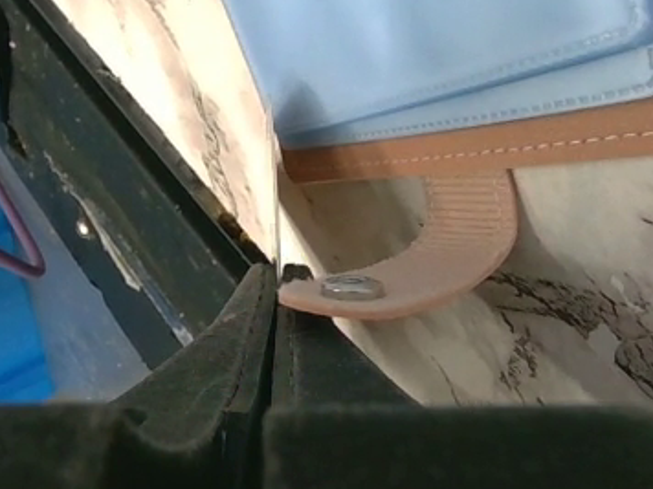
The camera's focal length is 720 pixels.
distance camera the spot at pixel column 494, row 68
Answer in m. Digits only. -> 0.107
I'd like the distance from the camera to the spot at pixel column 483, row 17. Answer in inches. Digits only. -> 4.1
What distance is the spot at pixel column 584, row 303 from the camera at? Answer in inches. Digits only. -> 5.1
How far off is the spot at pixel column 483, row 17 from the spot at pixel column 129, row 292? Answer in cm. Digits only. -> 25.6
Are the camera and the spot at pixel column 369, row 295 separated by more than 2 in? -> yes
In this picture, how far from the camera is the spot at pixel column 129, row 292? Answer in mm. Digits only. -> 328
